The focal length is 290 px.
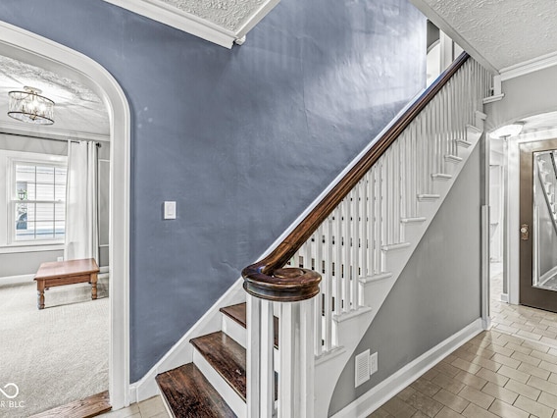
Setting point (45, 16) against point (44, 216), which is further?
point (44, 216)

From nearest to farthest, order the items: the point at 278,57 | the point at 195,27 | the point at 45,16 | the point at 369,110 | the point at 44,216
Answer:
the point at 45,16 < the point at 195,27 < the point at 278,57 < the point at 369,110 < the point at 44,216

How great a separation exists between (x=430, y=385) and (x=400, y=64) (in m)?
3.40

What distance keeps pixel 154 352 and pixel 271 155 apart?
164 centimetres

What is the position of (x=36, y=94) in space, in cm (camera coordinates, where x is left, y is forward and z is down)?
(268, 323, -127)

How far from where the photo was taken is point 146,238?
5.98 ft

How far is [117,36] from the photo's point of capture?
5.65ft

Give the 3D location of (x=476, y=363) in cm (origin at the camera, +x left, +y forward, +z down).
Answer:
(-161, 235, 126)

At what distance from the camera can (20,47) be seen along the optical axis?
1439mm

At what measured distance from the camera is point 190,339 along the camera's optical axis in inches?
78.1

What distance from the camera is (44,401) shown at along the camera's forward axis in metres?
1.82

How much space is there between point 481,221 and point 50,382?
393 centimetres

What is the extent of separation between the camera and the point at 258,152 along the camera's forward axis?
2323 mm

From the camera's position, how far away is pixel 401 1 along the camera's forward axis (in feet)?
11.5

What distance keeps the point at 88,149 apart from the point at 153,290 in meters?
4.22

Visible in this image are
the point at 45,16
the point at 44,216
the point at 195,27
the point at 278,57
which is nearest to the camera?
the point at 45,16

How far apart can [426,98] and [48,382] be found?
3.34 meters

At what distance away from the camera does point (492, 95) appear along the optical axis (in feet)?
9.33

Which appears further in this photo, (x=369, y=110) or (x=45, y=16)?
(x=369, y=110)

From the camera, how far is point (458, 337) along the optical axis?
2.64 meters

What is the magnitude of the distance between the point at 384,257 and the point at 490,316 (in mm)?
2598

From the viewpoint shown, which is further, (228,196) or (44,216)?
(44,216)

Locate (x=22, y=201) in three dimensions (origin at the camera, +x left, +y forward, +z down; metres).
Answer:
(4.10, 4.65, -0.12)
